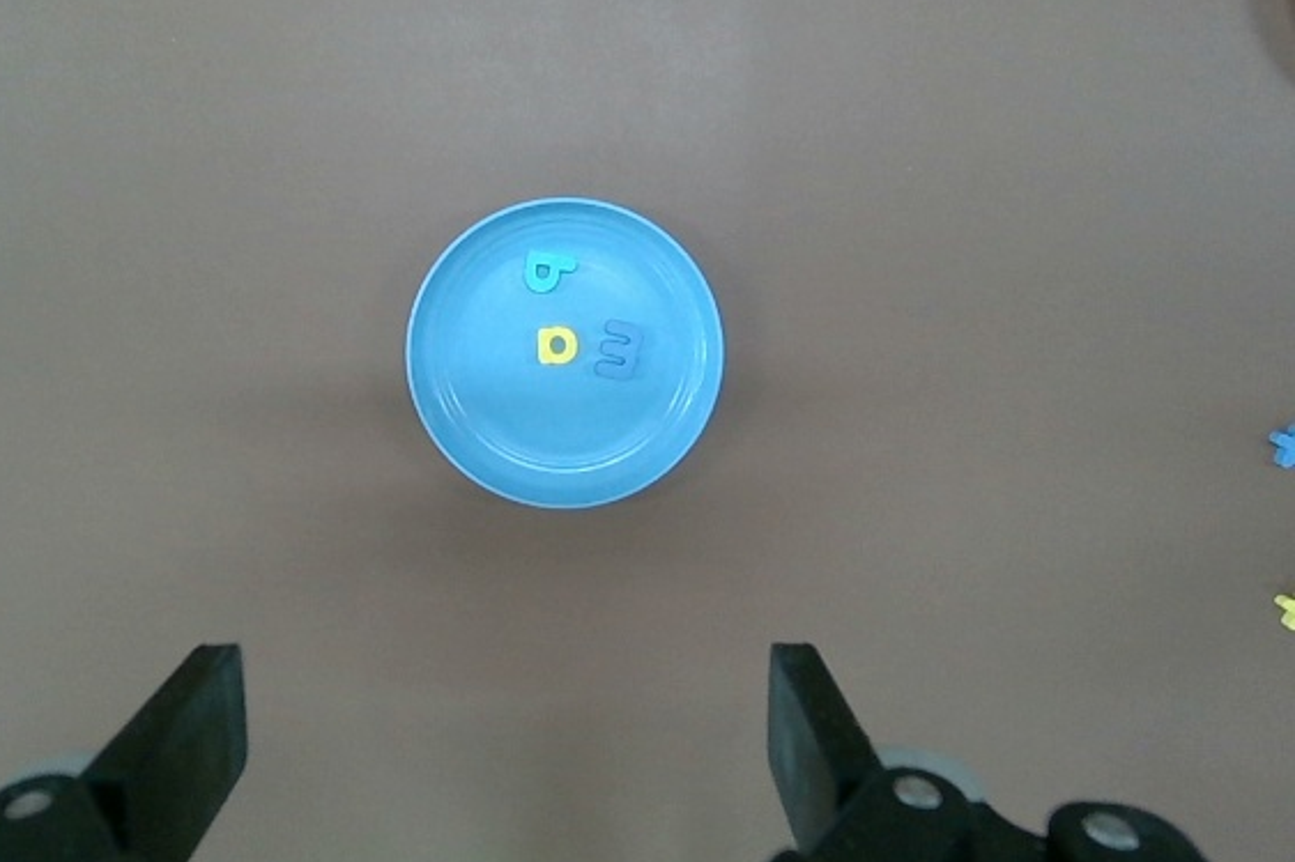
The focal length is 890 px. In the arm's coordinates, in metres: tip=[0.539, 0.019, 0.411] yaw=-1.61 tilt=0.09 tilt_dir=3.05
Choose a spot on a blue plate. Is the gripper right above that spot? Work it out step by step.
Blue plate: pixel (566, 327)
Going straight down, the gripper lands at: (553, 309)
Offset right in the picture ≈ 0.009 m
Offset up in the picture ≈ -0.013 m
Picture right, in the arm's axes = (cos(yaw), sin(yaw)) = (cos(-1.61), sin(-1.61)) = (-0.039, -0.999)
Picture up, in the arm's axes = (-sin(yaw), cos(yaw)) = (0.999, -0.039)
Move = offset right × picture right + offset up × picture up = 0.009 × (-0.039, -0.999) + (-0.013) × (0.999, -0.039) = (-0.013, -0.008) m
Target = tip + move = (0.539, 0.019) + (-0.013, -0.008) = (0.526, 0.011) m
Length of the move = √((-0.013)² + (-0.008)²) = 0.015 m
Lined up (within 0.02 m)? 0.015 < 0.02, so yes
